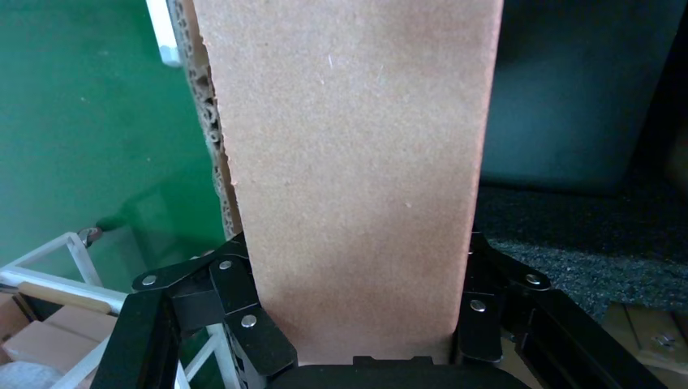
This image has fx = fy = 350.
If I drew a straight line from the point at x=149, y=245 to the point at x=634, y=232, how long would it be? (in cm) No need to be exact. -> ~124 cm.
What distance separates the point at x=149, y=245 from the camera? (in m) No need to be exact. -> ~1.15 m.
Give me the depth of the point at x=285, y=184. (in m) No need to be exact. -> ~0.09 m.
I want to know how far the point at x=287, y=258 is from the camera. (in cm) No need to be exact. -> ~9 cm.
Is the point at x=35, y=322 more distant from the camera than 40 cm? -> Yes.
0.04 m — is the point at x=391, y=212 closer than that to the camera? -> No.
